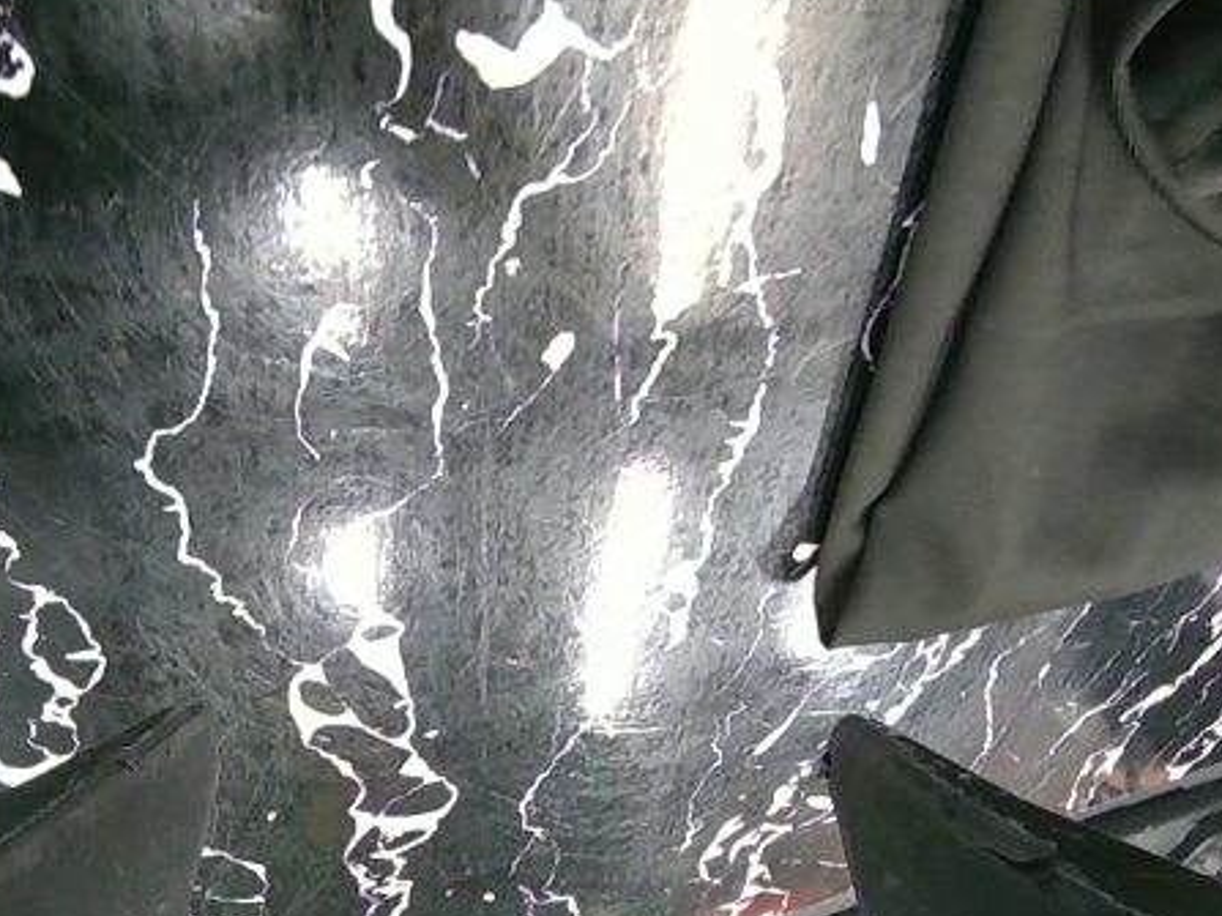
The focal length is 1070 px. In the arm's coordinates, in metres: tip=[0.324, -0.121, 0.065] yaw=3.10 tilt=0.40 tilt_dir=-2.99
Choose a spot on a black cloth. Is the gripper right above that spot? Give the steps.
Black cloth: at (1141, 378)
Going straight down, the gripper lands at: (408, 495)
Offset right in the picture ~ 0.152 m
Offset up in the picture ~ -0.002 m
Picture right, in the arm's axes = (cos(yaw), sin(yaw)) = (cos(3.10), sin(3.10)) = (-0.999, 0.042)
Picture up, in the arm's axes = (-sin(yaw), cos(yaw)) = (-0.042, -0.999)
Move = offset right * picture right + offset up * picture up = 0.152 * (-0.999, 0.042) + (-0.002) * (-0.042, -0.999) = (-0.152, 0.008) m
Target = tip + move = (0.324, -0.121) + (-0.152, 0.008) = (0.172, -0.113) m
Length of the move = sqrt((-0.152)**2 + 0.008**2) = 0.152 m
Lined up (within 0.02 m)? 0.152 >= 0.02, so no
